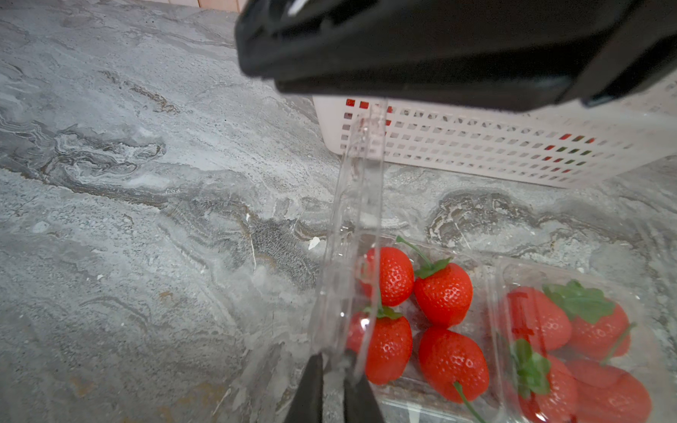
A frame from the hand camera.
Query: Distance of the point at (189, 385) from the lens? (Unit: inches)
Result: 6.1 in
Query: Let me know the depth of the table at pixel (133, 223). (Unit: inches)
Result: 8.1 in
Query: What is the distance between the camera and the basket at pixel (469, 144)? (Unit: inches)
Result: 8.8 in
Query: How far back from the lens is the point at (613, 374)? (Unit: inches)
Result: 5.9 in
